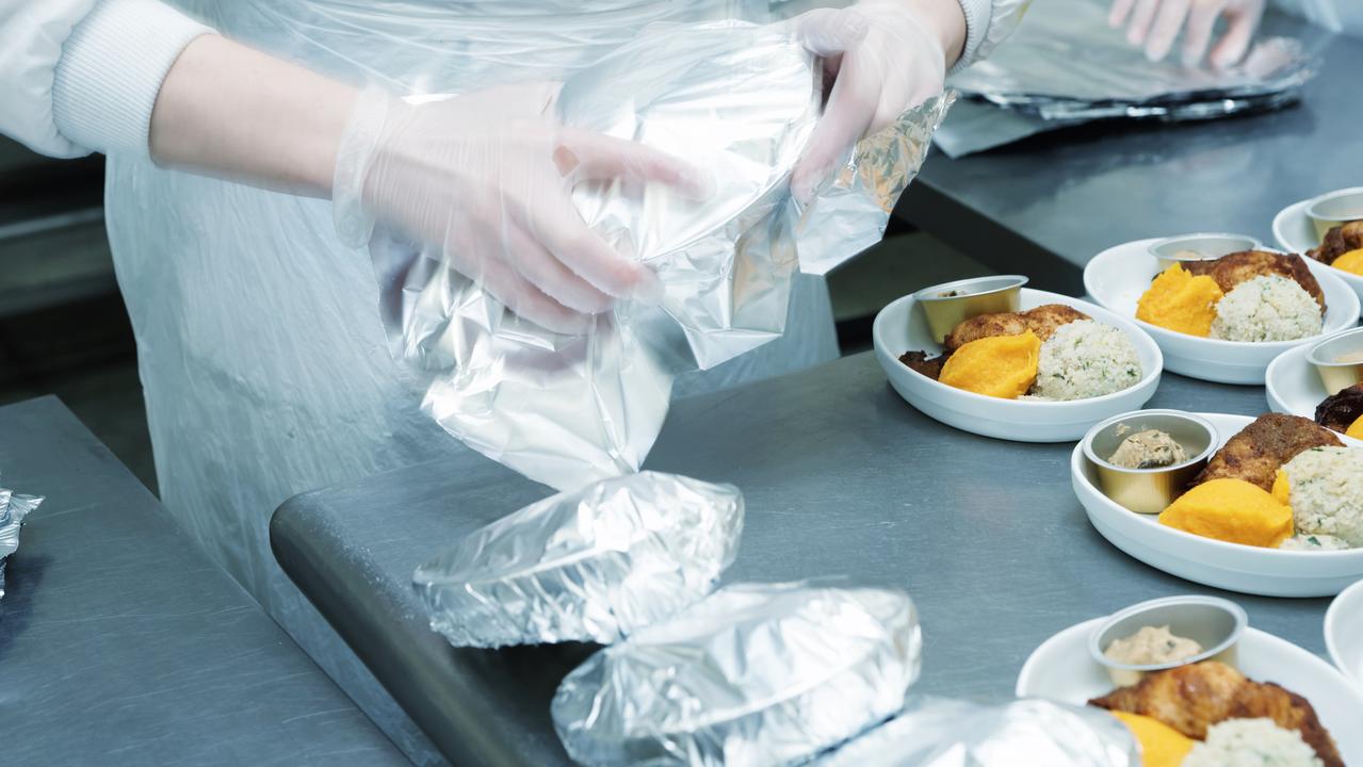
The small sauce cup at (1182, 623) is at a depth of 98.0 centimetres.
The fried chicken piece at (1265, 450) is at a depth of 110.5 centimetres.
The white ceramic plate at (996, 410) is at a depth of 118.9 centimetres.
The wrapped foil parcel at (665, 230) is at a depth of 108.5 centimetres.
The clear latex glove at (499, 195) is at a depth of 107.9 centimetres.
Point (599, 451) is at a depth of 110.5 centimetres.
